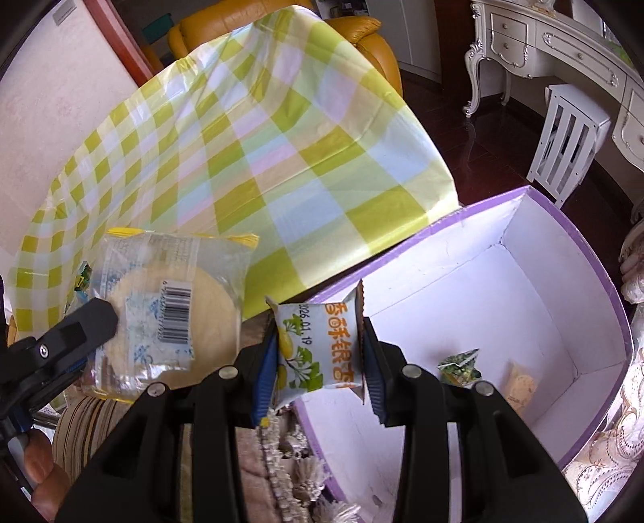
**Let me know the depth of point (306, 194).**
22.4 cm.

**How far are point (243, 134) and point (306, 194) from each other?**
18.4 cm.

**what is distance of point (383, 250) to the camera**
19.9 cm.

